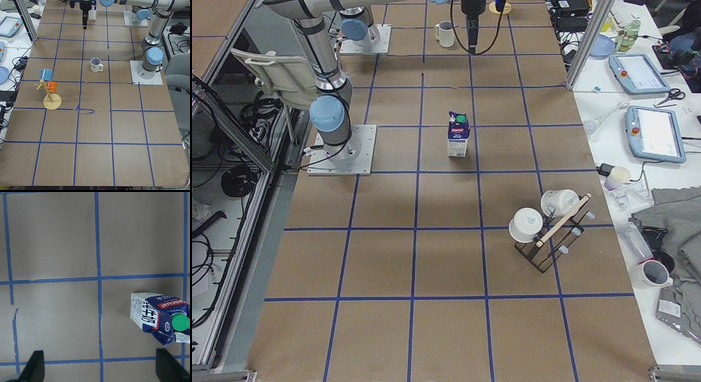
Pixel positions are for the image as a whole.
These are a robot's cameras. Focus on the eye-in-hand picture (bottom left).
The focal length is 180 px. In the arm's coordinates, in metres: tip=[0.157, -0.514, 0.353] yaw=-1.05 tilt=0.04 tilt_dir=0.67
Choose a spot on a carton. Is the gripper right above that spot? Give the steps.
Carton: at (162, 317)
Spot straight below the gripper: (90, 301)
Error right in the image: about 0.133 m
Error up in the image: about -0.012 m
Image right, in the arm's axes = (cos(yaw), sin(yaw)) = (cos(-1.05), sin(-1.05)) = (0.498, -0.867)
Image up, in the arm's axes = (-sin(yaw), cos(yaw)) = (0.867, 0.498)
Move = error right * image right + error up * image up = 0.133 * (0.498, -0.867) + (-0.012) * (0.867, 0.498) = (0.056, -0.121) m
Target = tip + move = (0.157, -0.514) + (0.056, -0.121) = (0.213, -0.635) m
Distance to move = sqrt(0.056^2 + (-0.121)^2) = 0.133 m
Lined up (within 0.02 m)? 0.133 >= 0.02, so no
